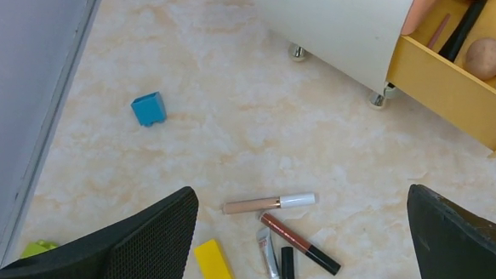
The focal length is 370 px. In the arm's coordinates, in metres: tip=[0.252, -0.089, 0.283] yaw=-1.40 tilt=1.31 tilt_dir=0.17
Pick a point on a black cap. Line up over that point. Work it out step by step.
Black cap: pixel (323, 259)
Going straight down, the gripper lands at: (306, 271)
Offset right in the picture: about 0.018 m
Offset up in the picture: about 0.009 m
Picture right, in the arm's axes = (cos(yaw), sin(yaw)) = (cos(-1.40), sin(-1.40)) = (0.170, -0.985)
Picture up, in the arm's axes = (-sin(yaw), cos(yaw)) = (0.985, 0.170)
Move = offset right * picture right + offset up * picture up = 0.018 * (0.170, -0.985) + 0.009 * (0.985, 0.170) = (0.012, -0.016) m
Target = tip + move = (0.252, -0.089) + (0.012, -0.016) = (0.264, -0.105) m
Distance to move = sqrt(0.012^2 + (-0.016)^2) = 0.02000 m
Already lined up (within 0.02 m)? 0.02000 >= 0.02, so no
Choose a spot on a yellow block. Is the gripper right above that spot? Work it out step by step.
Yellow block: pixel (215, 264)
Going straight down, the gripper lands at: (306, 271)
Offset right in the picture: about -0.093 m
Offset up in the picture: about 0.003 m
Picture right, in the arm's axes = (cos(yaw), sin(yaw)) = (cos(-1.40), sin(-1.40)) = (0.170, -0.985)
Picture up, in the arm's axes = (-sin(yaw), cos(yaw)) = (0.985, 0.170)
Move = offset right * picture right + offset up * picture up = -0.093 * (0.170, -0.985) + 0.003 * (0.985, 0.170) = (-0.013, 0.092) m
Target = tip + move = (0.252, -0.089) + (-0.013, 0.092) = (0.239, 0.003) m
Distance to move = sqrt((-0.013)^2 + 0.092^2) = 0.093 m
Lined up (within 0.02 m)? 0.093 >= 0.02, so no
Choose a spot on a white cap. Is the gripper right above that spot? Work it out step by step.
White cap: pixel (299, 200)
Going straight down, the gripper lands at: (306, 271)
Offset right in the picture: about -0.007 m
Offset up in the picture: about 0.074 m
Picture right, in the arm's axes = (cos(yaw), sin(yaw)) = (cos(-1.40), sin(-1.40)) = (0.170, -0.985)
Picture up, in the arm's axes = (-sin(yaw), cos(yaw)) = (0.985, 0.170)
Move = offset right * picture right + offset up * picture up = -0.007 * (0.170, -0.985) + 0.074 * (0.985, 0.170) = (0.072, 0.019) m
Target = tip + move = (0.252, -0.089) + (0.072, 0.019) = (0.324, -0.070) m
Distance to move = sqrt(0.072^2 + 0.019^2) = 0.074 m
Lined up (within 0.02 m)? 0.074 >= 0.02, so no
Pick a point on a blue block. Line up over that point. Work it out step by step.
Blue block: pixel (149, 108)
Going straight down, the gripper lands at: (306, 271)
Offset right in the picture: about -0.192 m
Offset up in the picture: about 0.187 m
Picture right, in the arm's axes = (cos(yaw), sin(yaw)) = (cos(-1.40), sin(-1.40)) = (0.170, -0.985)
Picture up, in the arm's axes = (-sin(yaw), cos(yaw)) = (0.985, 0.170)
Move = offset right * picture right + offset up * picture up = -0.192 * (0.170, -0.985) + 0.187 * (0.985, 0.170) = (0.152, 0.221) m
Target = tip + move = (0.252, -0.089) + (0.152, 0.221) = (0.404, 0.132) m
Distance to move = sqrt(0.152^2 + 0.221^2) = 0.268 m
Already lined up (within 0.02 m)? 0.268 >= 0.02, so no
